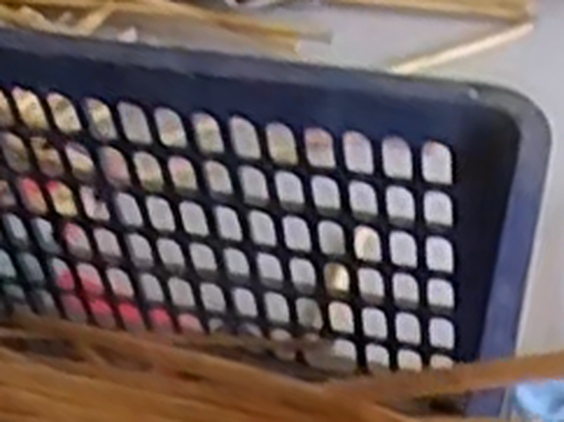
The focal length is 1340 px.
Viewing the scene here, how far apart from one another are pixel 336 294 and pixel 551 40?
337mm

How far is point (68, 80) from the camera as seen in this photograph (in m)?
0.69

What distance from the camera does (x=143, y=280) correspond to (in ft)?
2.74

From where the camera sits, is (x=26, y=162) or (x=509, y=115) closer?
(x=509, y=115)

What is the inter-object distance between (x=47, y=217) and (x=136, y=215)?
2.45 inches

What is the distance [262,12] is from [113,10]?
119mm

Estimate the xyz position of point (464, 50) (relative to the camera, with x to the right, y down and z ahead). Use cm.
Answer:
(14.0, -12.3, 101.9)

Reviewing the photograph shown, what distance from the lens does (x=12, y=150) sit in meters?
0.75

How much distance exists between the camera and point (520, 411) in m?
0.84

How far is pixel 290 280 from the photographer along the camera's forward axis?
2.577ft

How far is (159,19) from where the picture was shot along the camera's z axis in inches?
42.06

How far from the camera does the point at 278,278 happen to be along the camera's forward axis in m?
0.79

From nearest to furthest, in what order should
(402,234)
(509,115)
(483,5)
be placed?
(509,115)
(402,234)
(483,5)

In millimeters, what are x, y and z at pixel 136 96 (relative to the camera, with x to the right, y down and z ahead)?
(-74, -58, 680)

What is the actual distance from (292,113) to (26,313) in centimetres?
30.6

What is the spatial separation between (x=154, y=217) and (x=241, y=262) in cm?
6.0

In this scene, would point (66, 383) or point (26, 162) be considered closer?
point (66, 383)

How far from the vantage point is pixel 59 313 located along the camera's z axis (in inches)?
34.94

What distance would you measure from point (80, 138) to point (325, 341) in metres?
0.20

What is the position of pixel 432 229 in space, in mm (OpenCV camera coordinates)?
(80, 10, 718)

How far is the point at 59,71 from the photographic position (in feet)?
2.26

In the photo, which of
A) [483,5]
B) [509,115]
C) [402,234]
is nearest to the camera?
[509,115]
